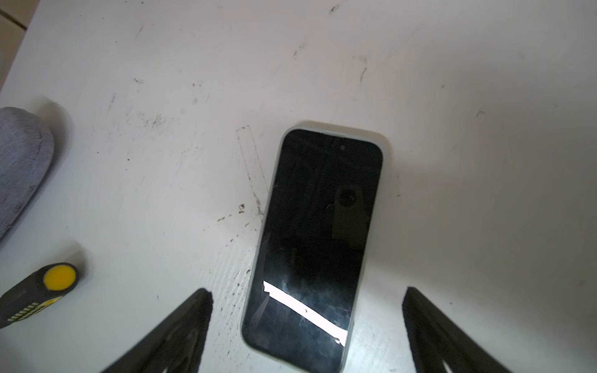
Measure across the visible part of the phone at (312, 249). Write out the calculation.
Actual span ≈ 7.0 cm
Opposite edges: (260, 238), (362, 260)
Apparent span = √((362 − 260)² + (260 − 238)²) = 104 px
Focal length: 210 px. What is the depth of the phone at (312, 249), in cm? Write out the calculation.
Distance from the camera = focal length × actual span ÷ apparent span = 210 × 7.0 ÷ 104 = 14.1 cm
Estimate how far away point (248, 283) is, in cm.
15.6
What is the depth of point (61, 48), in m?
0.209
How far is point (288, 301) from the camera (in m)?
0.143
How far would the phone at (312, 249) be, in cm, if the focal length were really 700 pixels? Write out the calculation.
Distance from the camera = focal length × actual span ÷ apparent span = 700 × 7.0 ÷ 104 = 47.1 cm
